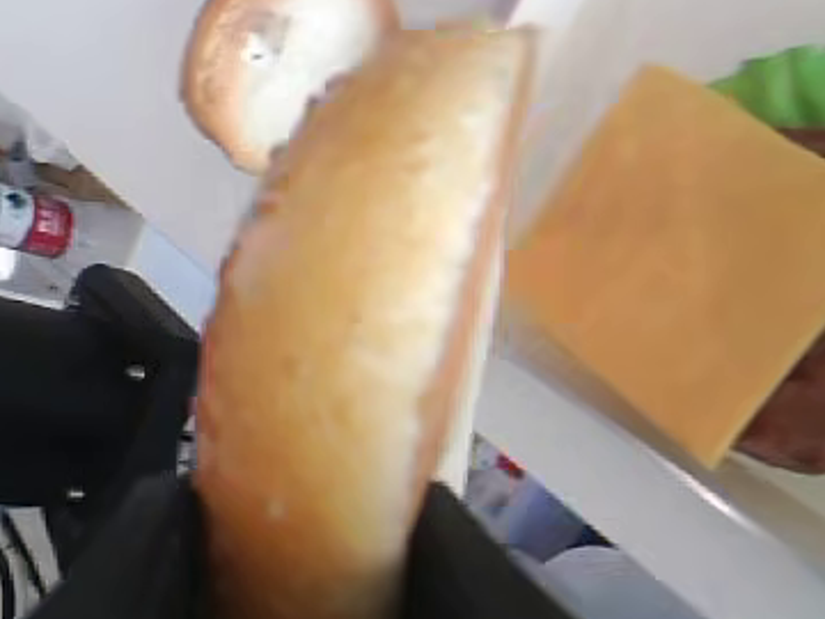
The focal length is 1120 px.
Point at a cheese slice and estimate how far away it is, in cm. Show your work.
Pixel: (697, 246)
Edges: (596, 373), (784, 139)
Size in pixels = √((784 − 596)² + (373 − 139)²) = 300 px
Real size ≈ 8.2 cm
Depth = focal length × real size ÷ size in pixels = 1120 × 8.2 ÷ 300 = 30.6 cm
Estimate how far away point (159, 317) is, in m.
0.57
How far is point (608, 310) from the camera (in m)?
0.33
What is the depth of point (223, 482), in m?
0.11
